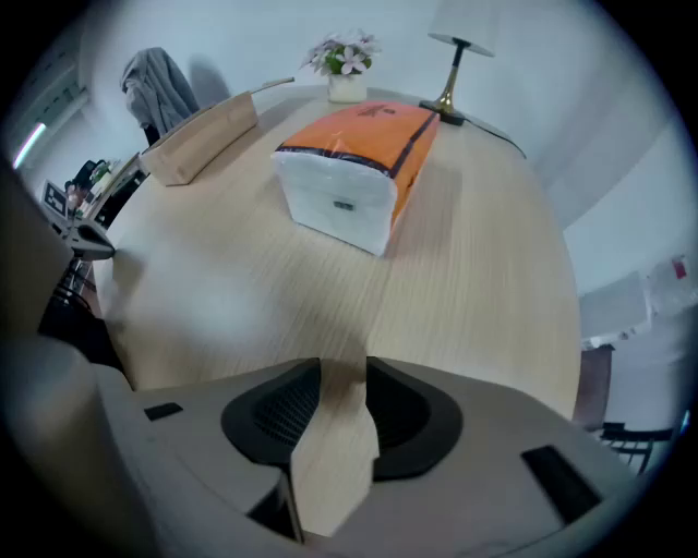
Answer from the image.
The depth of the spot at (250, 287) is 12.1 cm.
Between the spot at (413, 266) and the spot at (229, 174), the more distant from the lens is the spot at (229, 174).
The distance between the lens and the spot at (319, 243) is 13.7 cm.
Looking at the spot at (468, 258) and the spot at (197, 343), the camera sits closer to the spot at (197, 343).
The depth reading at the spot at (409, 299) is 12.7 cm.
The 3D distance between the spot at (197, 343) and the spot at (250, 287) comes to 6.8 cm.
